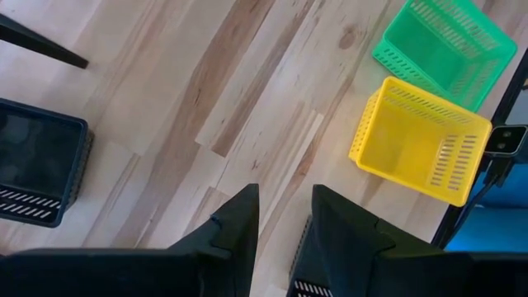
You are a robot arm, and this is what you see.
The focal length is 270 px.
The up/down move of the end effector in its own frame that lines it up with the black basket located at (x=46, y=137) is 3.6 cm down.
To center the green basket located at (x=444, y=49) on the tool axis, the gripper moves 24.7 cm right and 6.3 cm up.
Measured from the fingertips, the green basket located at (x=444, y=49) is 40.5 cm away.
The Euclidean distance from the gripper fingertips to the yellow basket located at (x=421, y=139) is 34.4 cm.
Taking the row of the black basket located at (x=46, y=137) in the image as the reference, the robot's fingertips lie below it.
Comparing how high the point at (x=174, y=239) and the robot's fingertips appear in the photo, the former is lower.
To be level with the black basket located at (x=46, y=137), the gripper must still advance 19.9 cm.
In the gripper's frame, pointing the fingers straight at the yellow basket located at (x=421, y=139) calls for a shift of 21.0 cm right and 5.8 cm down.
